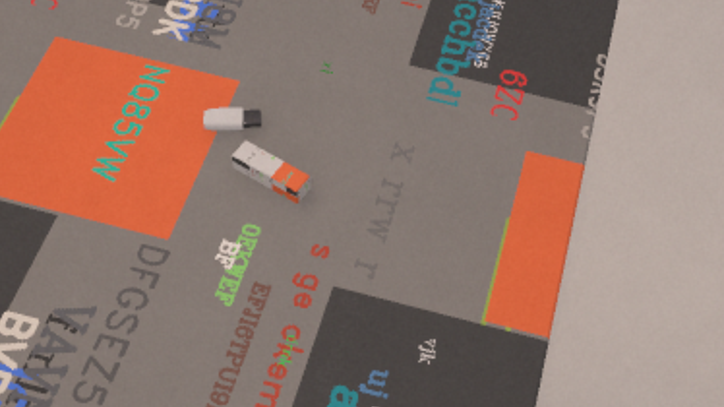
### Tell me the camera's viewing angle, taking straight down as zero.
34 degrees

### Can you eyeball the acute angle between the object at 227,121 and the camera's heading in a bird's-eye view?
84 degrees

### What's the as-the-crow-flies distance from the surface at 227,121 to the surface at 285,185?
2.8 inches

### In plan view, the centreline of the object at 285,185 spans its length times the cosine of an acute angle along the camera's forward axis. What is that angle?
59 degrees

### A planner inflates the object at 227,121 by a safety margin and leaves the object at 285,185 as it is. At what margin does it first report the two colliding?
0.7 inches

